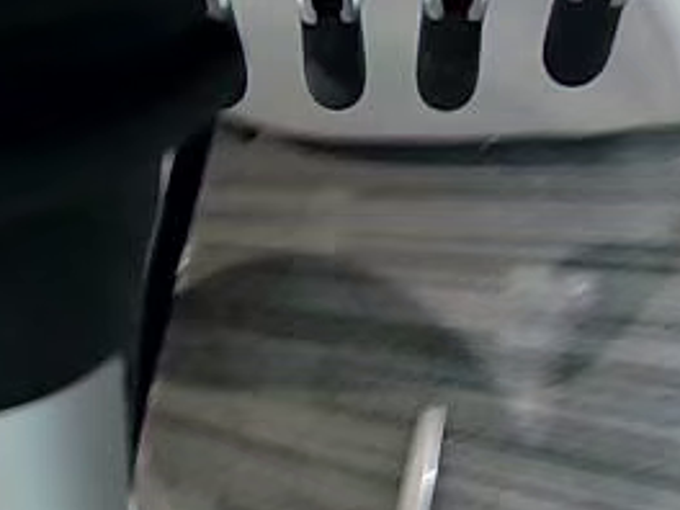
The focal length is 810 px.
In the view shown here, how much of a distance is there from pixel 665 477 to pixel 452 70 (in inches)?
20.58

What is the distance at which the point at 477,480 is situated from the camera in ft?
2.250

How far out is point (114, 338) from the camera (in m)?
0.071

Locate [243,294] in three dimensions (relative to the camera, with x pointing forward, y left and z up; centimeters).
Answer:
(87.7, 10.5, -4.3)

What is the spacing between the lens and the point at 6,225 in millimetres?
58

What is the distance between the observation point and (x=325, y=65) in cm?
17.4

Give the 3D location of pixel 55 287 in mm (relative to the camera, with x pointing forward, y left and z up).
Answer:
(64, 23, -3)

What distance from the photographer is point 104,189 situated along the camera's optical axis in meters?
0.062

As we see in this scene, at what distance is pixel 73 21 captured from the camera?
0.176 feet

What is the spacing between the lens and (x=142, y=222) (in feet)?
0.230

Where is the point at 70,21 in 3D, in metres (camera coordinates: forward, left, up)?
(0.053, 0.018, 0.016)

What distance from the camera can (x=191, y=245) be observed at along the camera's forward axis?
3.087 feet

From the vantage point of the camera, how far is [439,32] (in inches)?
6.85
